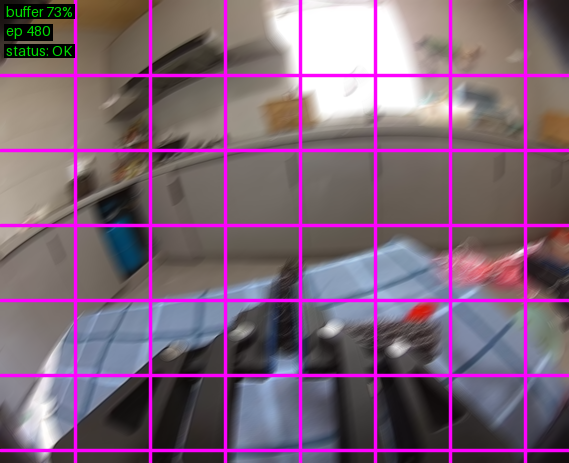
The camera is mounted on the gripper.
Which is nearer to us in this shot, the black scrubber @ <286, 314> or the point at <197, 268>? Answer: black scrubber @ <286, 314>
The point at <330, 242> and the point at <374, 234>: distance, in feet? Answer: 0.9
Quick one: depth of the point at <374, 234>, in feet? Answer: 3.8
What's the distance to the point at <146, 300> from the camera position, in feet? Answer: 4.1
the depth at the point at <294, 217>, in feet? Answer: 4.0
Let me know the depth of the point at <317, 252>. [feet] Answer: 4.3
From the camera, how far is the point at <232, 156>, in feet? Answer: 3.8
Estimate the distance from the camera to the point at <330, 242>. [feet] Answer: 4.1
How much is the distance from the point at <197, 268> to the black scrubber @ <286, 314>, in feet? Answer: 5.1
